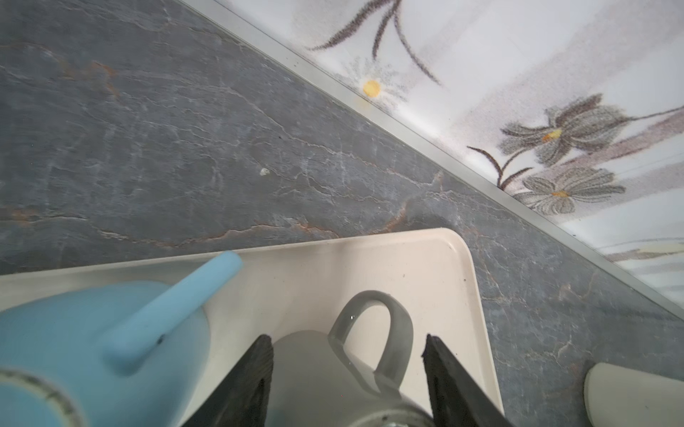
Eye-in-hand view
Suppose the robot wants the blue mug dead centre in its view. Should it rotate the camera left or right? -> left
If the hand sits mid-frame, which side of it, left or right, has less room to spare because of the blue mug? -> left
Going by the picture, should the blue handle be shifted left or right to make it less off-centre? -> right
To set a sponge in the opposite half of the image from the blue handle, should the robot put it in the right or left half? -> right
